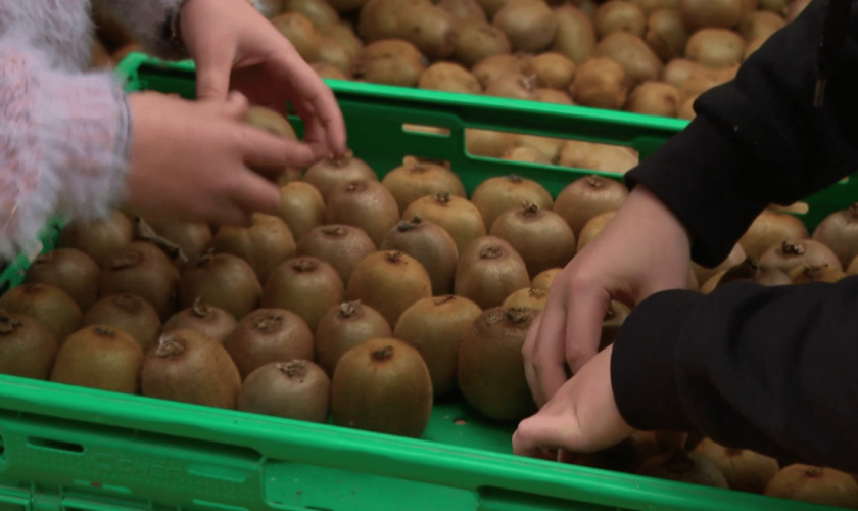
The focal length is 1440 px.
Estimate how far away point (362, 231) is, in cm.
90.8
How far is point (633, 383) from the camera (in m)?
0.63
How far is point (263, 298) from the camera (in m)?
0.86
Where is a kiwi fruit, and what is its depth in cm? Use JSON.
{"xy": [496, 364], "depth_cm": 78.2}
